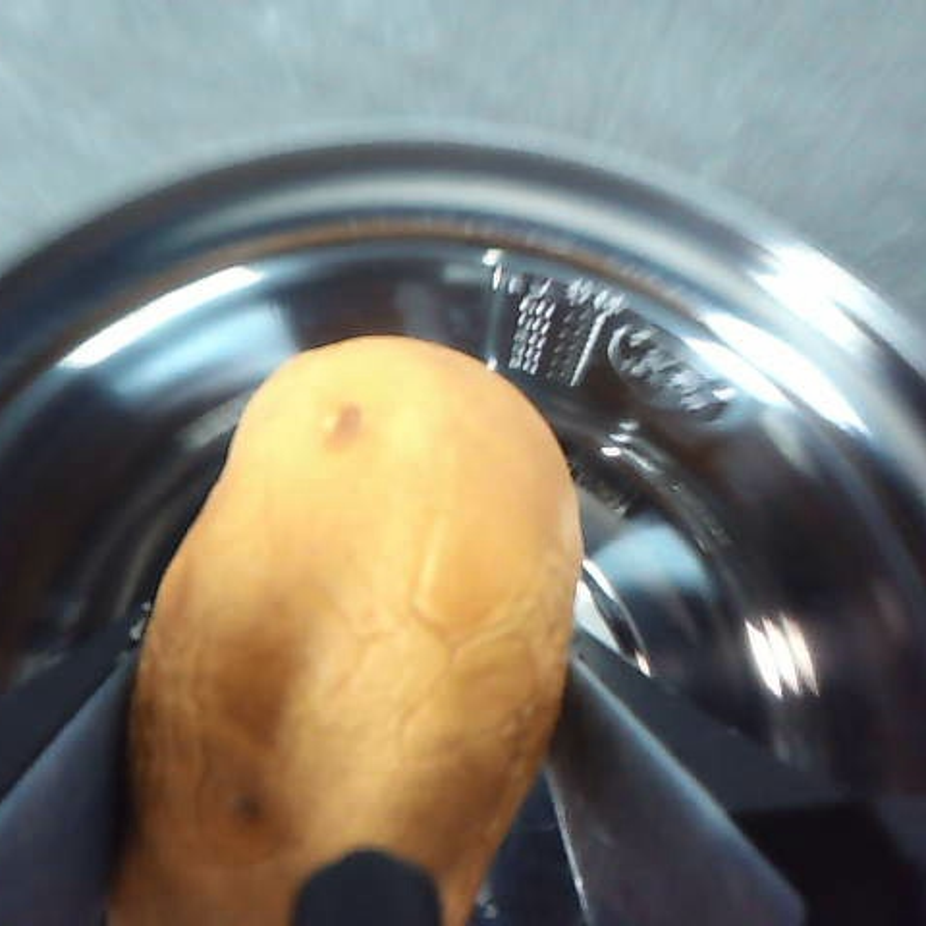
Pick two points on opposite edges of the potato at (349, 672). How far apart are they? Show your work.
Real size ≈ 5.9 cm
Opposite edges: (323, 872), (395, 336)
Size in pixels = sqrt((395 - 323)^2 + (872 - 336)^2) = 541 px
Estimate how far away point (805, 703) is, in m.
0.19
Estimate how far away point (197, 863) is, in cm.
9.0
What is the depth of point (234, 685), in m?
0.09
